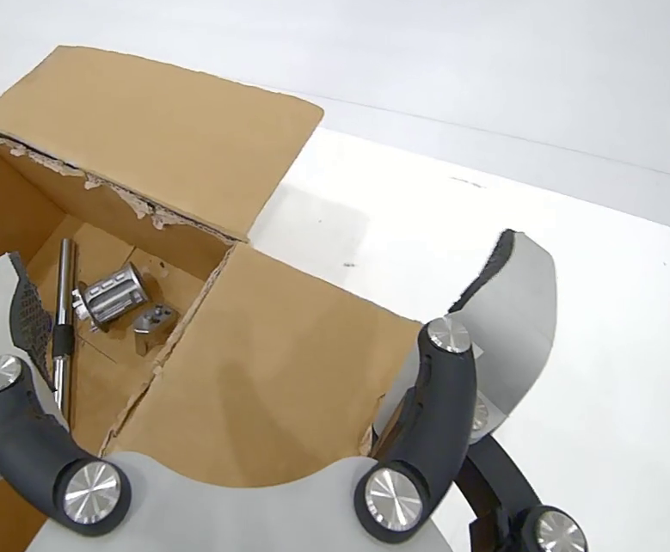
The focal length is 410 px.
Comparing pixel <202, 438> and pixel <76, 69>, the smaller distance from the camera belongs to pixel <202, 438>.
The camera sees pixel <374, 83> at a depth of one hundred thirty-seven centimetres.
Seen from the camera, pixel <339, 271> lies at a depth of forty-one centimetres.
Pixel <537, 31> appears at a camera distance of one hundred forty-one centimetres.
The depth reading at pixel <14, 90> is thirty-one centimetres.
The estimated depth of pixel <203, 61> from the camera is one hundred forty-nine centimetres.
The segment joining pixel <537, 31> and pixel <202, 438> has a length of one hundred sixty-nine centimetres.
